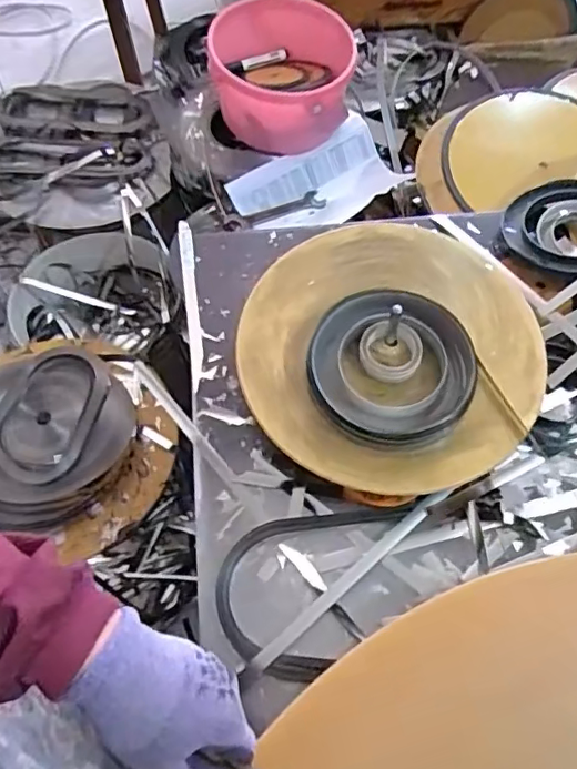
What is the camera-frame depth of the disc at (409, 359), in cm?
59.6
